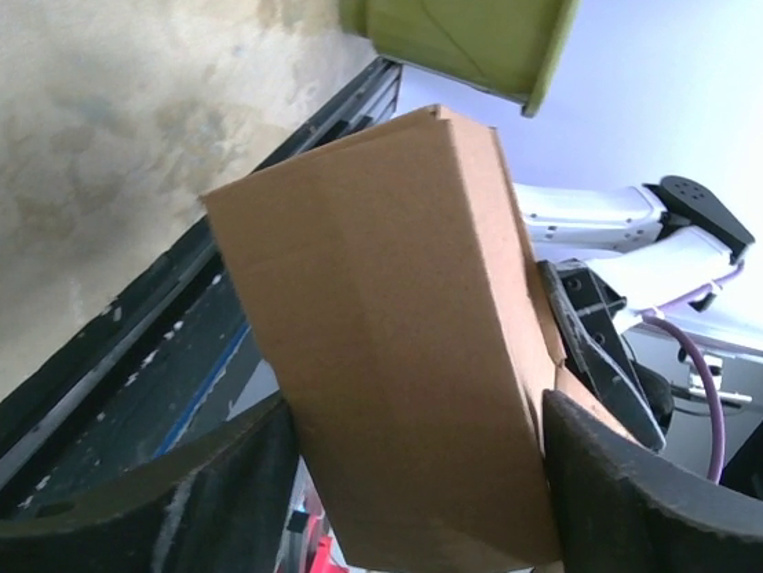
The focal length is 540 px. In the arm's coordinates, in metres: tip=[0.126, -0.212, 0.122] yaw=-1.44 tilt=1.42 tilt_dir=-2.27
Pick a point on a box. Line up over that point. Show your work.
Box: at (401, 343)
Going straight down, the gripper lands: left of the image
Error right in the image ~ 0.018 m
Error up in the image ~ 0.033 m
Image right, in the arm's axes = (cos(yaw), sin(yaw)) = (cos(-1.44), sin(-1.44)) = (0.130, -0.991)
Image up, in the arm's axes = (-sin(yaw), cos(yaw)) = (0.991, 0.130)
Move = error right * image right + error up * image up = 0.018 * (0.130, -0.991) + 0.033 * (0.991, 0.130) = (0.035, -0.014) m
New position = tip + move = (0.126, -0.212) + (0.035, -0.014) = (0.161, -0.226) m
Distance to move = sqrt(0.035**2 + (-0.014)**2) = 0.038 m
Lined up already (within 0.02 m)? 0.038 >= 0.02, so no
